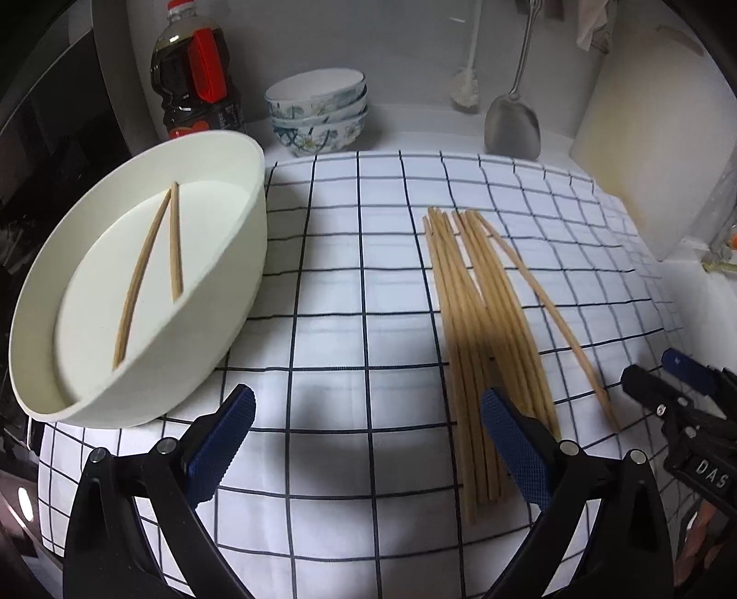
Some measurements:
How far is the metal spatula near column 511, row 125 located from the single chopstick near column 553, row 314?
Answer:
around 255 mm
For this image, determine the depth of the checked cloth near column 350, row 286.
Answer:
around 203 mm
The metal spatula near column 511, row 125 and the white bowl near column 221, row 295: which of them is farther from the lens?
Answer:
the metal spatula
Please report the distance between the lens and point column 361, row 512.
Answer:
around 123 mm
